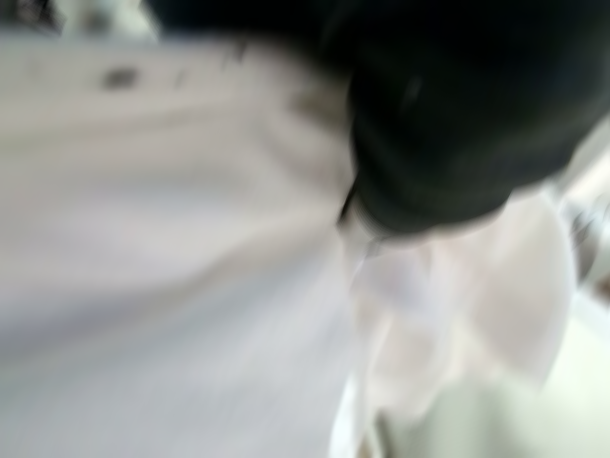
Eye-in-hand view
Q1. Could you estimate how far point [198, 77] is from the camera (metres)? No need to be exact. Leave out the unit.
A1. 0.08

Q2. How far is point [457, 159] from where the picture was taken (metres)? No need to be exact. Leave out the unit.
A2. 0.08

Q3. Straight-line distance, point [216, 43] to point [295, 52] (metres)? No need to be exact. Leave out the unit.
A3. 0.02

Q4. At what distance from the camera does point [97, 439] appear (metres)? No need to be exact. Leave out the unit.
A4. 0.09

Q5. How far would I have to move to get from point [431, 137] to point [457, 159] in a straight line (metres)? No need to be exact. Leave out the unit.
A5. 0.01

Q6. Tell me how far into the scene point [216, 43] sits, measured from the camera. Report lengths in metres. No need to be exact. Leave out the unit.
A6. 0.07

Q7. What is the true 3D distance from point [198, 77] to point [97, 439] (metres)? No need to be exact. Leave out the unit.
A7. 0.11

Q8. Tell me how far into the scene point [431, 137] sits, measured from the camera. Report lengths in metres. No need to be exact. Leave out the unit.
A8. 0.08

